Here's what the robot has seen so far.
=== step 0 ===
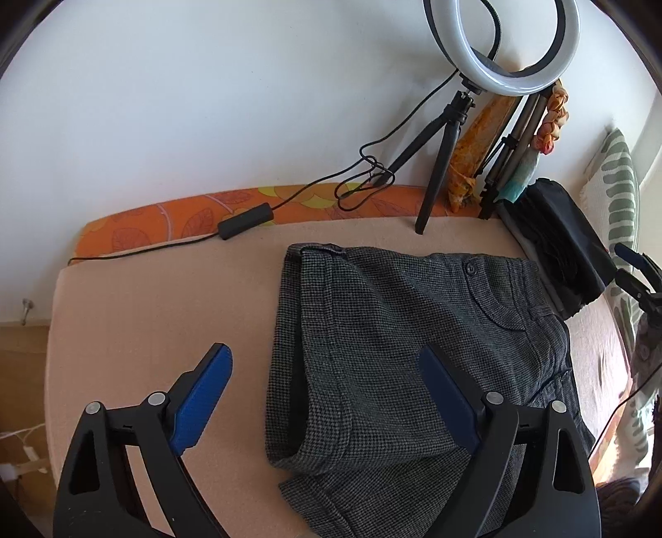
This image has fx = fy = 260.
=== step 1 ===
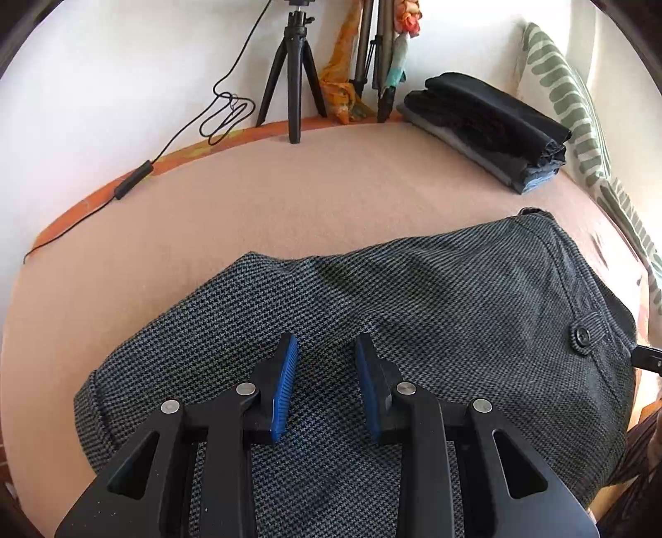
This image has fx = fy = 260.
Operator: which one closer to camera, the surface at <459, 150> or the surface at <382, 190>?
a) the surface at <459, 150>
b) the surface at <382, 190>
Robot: b
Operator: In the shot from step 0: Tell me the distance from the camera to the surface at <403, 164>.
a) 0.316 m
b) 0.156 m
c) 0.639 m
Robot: a
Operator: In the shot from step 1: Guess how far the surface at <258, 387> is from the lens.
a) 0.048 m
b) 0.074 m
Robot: b
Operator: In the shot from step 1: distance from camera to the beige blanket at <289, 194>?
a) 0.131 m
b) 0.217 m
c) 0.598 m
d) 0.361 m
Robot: b
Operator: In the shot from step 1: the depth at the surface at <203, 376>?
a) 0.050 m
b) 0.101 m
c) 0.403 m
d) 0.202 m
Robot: b
